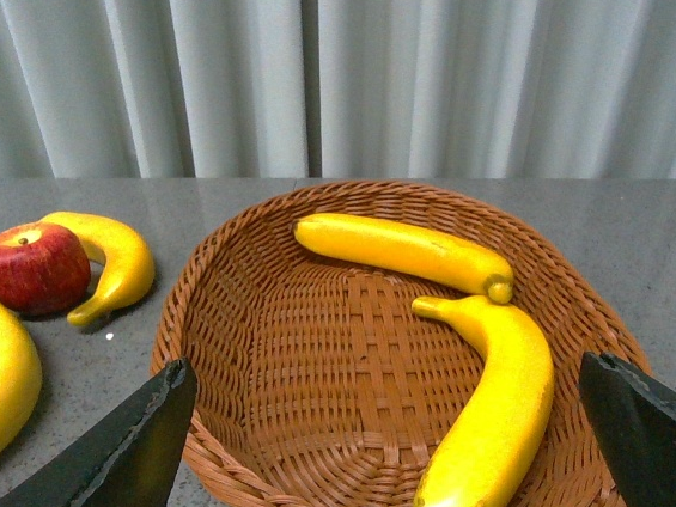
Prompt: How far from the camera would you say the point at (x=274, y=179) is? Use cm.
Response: 63.6cm

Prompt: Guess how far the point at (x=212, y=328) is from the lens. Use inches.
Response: 11.7in

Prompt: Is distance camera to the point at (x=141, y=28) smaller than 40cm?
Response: no

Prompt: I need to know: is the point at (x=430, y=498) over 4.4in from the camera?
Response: yes

